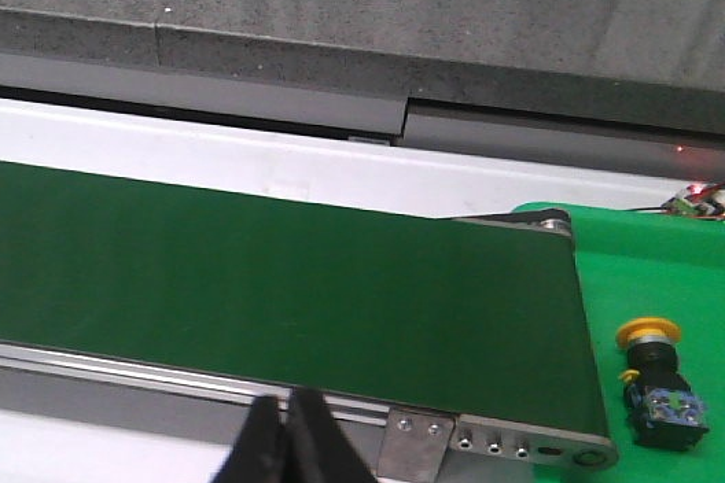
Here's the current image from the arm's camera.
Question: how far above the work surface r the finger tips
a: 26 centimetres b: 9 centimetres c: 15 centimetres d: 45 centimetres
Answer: a

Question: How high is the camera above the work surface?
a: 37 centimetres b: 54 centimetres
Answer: a

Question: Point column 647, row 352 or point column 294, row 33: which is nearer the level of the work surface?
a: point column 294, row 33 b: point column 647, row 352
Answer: b

